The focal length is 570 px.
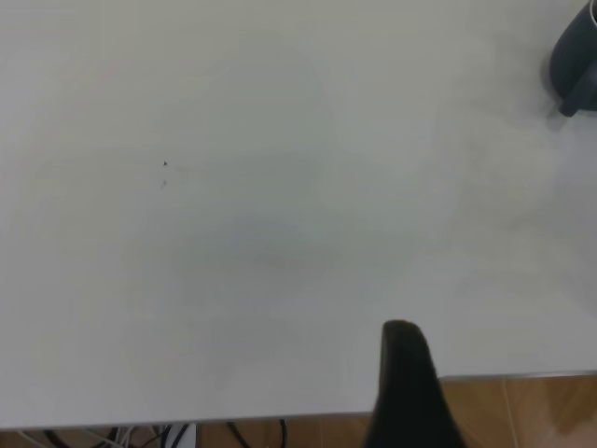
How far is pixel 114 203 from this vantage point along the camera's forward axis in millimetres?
512

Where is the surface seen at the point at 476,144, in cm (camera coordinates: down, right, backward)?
(-8.3, 16.4, -55.1)

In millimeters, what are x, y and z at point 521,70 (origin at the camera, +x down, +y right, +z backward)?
(-163, 221, -587)

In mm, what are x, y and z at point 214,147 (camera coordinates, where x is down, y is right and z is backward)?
(-79, -86, -539)

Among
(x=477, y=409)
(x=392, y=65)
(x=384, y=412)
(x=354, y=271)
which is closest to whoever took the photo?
(x=384, y=412)

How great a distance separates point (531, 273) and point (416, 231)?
4.11 inches

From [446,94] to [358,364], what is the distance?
1.679 feet

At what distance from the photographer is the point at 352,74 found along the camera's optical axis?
1.895ft

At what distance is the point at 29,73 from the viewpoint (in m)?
0.562

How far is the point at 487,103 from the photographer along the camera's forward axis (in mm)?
570

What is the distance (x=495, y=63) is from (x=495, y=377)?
318mm

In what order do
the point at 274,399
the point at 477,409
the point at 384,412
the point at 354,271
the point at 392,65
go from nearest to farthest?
the point at 384,412, the point at 274,399, the point at 354,271, the point at 392,65, the point at 477,409

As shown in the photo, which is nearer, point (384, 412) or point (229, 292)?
point (384, 412)

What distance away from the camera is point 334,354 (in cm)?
46.8

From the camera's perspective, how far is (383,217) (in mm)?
517

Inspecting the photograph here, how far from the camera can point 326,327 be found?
0.476 metres

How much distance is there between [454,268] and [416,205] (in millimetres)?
67

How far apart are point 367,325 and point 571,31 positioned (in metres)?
0.328

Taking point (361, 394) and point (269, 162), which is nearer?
point (361, 394)

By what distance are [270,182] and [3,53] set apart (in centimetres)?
30.0

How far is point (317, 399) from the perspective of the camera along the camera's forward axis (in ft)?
1.489

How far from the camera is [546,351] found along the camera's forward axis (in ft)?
1.562

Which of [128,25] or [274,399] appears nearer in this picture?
[274,399]
